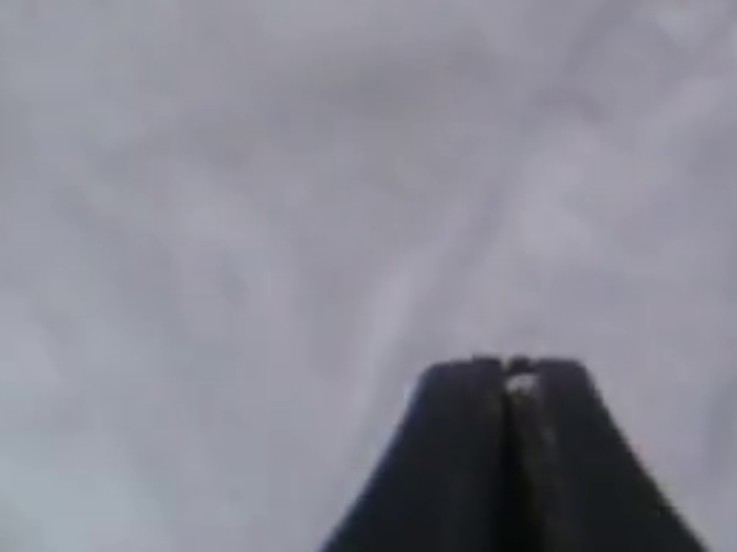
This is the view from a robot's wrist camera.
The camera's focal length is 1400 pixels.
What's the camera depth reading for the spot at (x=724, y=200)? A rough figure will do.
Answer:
152 mm
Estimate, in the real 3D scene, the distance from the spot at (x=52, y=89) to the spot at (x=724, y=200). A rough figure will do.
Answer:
88 mm
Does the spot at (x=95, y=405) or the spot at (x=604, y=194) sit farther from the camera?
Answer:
The spot at (x=95, y=405)
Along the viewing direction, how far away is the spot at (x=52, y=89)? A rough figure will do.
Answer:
185 mm
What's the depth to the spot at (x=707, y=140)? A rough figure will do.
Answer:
152 mm
